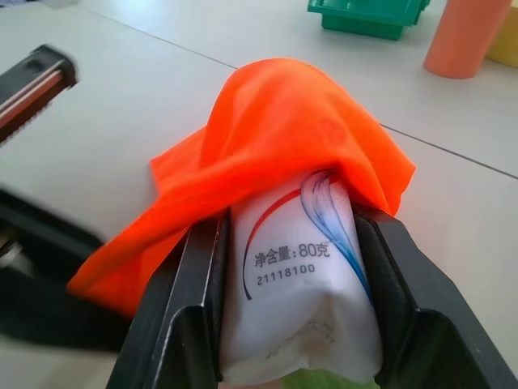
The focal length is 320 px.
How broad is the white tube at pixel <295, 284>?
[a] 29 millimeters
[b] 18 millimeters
a
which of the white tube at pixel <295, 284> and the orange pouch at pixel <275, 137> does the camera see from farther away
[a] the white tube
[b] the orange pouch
b
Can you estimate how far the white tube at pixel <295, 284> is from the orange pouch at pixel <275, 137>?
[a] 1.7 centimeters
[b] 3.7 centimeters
b
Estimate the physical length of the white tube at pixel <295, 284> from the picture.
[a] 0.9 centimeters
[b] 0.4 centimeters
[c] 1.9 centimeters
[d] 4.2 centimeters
d
